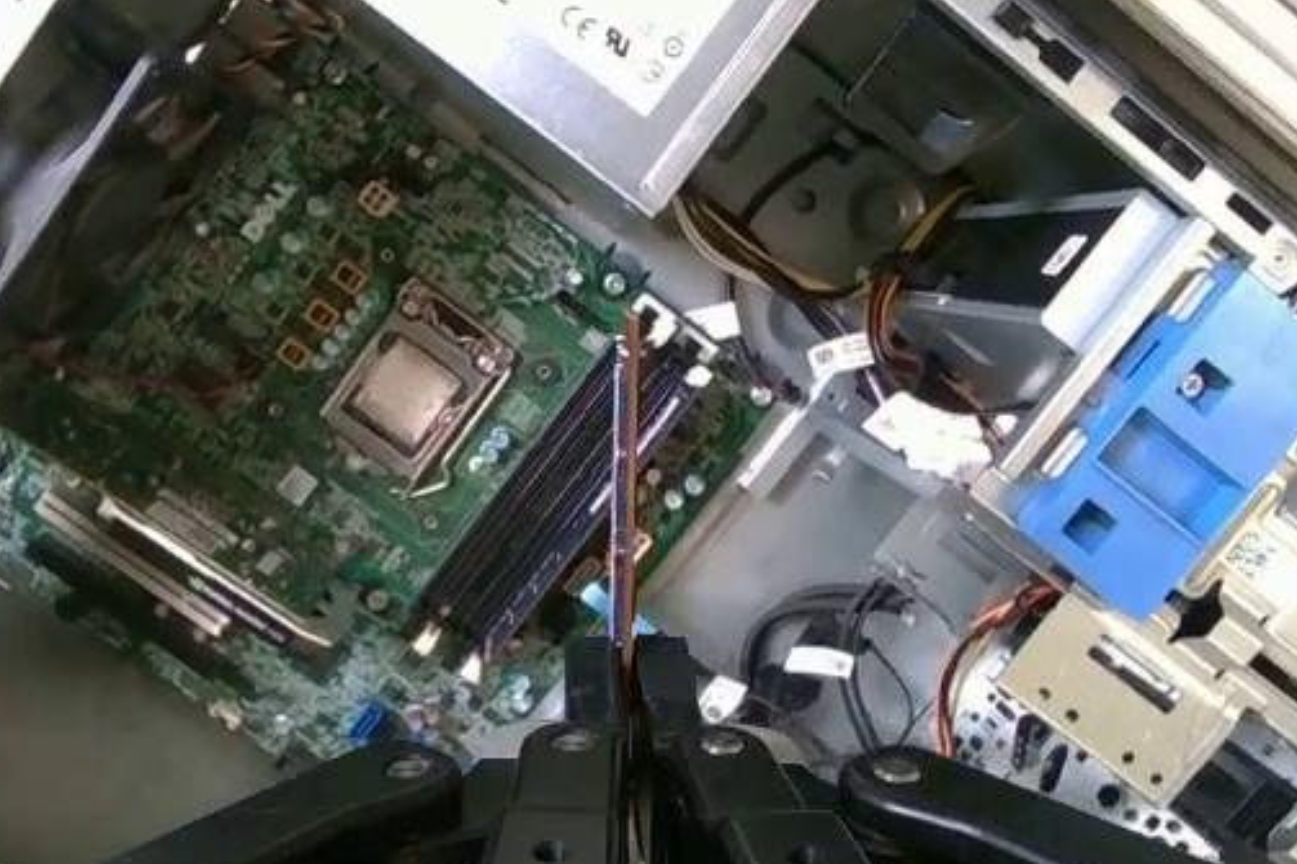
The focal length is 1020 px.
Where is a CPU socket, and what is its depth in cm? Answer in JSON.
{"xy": [431, 372], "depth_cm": 39.2}
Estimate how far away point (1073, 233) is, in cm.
26.5
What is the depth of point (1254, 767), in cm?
27.5
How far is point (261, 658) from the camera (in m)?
0.412
